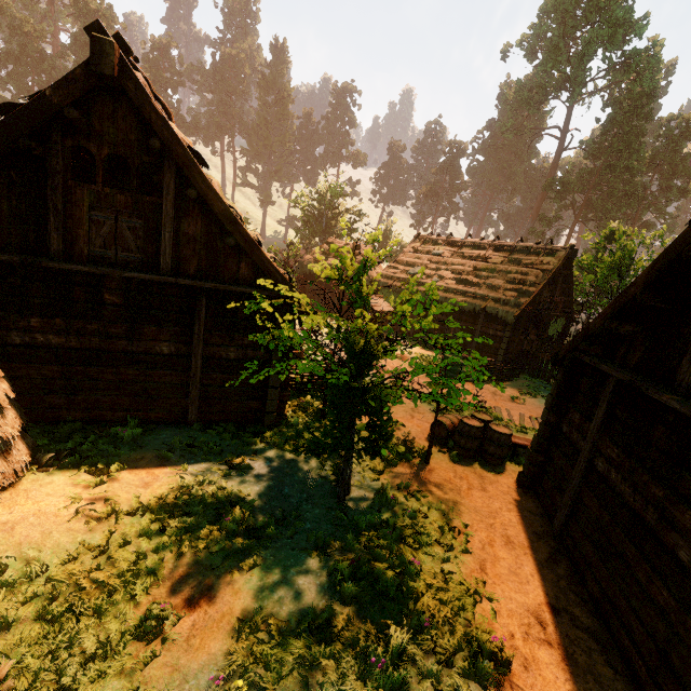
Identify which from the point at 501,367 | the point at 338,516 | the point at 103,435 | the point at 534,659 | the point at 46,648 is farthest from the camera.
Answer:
the point at 501,367

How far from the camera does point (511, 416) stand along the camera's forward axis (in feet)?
45.5

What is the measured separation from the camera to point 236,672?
406 centimetres

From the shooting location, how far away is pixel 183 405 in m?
8.85

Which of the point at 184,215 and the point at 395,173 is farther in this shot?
the point at 395,173

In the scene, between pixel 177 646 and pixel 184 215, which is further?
pixel 184 215

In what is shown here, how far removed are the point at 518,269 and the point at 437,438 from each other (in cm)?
1594

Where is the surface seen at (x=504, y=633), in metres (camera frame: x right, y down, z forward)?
(2.34, 4.23, 5.07)

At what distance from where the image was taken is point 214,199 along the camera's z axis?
7.55 metres

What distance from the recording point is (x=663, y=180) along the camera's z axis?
155ft

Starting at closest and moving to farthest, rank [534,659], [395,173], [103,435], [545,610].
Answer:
[534,659] < [545,610] < [103,435] < [395,173]

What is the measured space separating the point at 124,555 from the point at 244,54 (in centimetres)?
7590

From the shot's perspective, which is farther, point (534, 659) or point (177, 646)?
point (534, 659)

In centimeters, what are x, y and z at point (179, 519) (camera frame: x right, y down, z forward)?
(-283, 298, 590)

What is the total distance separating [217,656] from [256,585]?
1001 millimetres

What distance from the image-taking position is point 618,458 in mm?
5973

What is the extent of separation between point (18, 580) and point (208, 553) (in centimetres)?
232

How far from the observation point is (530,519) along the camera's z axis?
25.3 feet

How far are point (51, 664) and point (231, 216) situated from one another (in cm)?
760

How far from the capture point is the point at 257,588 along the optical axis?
5109 mm

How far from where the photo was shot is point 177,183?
7.74 metres

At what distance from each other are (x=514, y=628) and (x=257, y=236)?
29.0 ft

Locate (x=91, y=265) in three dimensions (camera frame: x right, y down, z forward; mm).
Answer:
(-5511, -1743, 7488)
